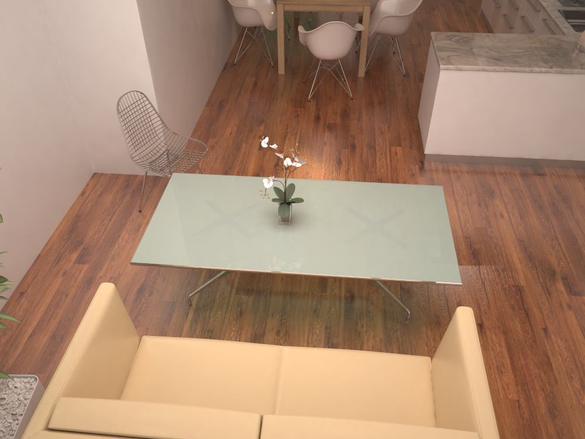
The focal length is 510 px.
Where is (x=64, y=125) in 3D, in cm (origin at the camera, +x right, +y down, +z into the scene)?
(-182, -74, 417)

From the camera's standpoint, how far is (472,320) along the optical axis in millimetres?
2271

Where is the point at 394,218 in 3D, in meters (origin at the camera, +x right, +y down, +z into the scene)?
(0.64, -0.01, 3.24)

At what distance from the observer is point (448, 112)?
4.48m

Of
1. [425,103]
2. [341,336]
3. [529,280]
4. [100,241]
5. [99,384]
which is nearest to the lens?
[99,384]

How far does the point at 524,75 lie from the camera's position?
13.9 ft

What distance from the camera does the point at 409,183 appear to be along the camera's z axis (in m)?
4.54

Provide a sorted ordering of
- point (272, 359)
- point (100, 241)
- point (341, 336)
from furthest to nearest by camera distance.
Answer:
point (100, 241), point (341, 336), point (272, 359)

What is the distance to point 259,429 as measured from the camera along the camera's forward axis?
184cm

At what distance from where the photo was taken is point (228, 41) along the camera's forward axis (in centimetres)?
676

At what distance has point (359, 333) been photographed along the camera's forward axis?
10.6ft

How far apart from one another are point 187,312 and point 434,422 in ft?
5.75

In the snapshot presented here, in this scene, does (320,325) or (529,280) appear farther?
(529,280)

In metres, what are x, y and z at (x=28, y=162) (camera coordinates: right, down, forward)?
(-1.87, -0.40, 3.69)

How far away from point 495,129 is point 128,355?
3.57m

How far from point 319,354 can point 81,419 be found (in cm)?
118

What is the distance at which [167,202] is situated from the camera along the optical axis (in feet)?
11.1

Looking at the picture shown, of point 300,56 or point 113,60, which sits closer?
point 113,60

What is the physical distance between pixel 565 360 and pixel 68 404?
9.05 feet

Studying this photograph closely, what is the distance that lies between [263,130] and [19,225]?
2.52 metres

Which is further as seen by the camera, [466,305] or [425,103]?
[425,103]

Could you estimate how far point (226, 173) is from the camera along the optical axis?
15.3 feet

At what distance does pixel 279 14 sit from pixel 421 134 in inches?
87.3
